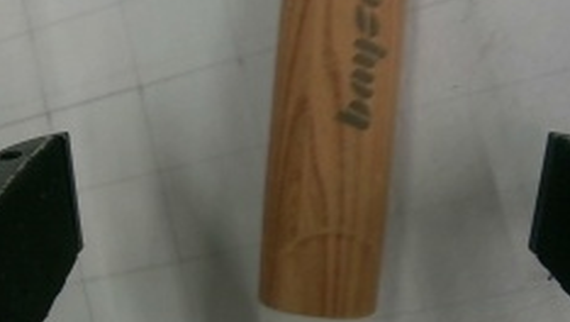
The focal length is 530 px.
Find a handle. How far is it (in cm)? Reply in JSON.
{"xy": [337, 89], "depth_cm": 9.2}
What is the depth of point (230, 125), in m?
0.115
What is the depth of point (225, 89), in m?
0.115
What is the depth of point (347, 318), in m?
0.092
